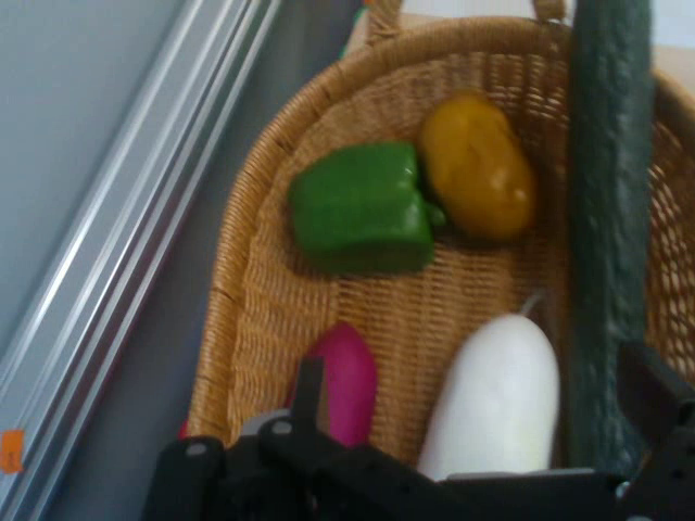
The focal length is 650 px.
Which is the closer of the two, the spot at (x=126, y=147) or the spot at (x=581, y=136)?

The spot at (x=581, y=136) is closest.

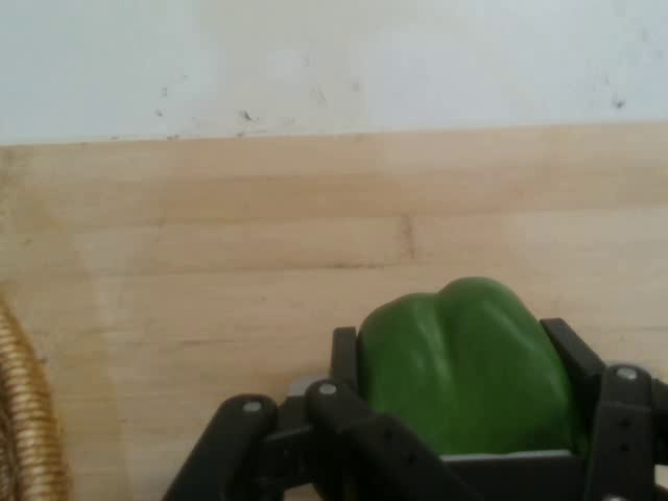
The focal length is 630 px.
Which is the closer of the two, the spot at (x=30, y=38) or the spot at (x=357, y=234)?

The spot at (x=357, y=234) is closest.

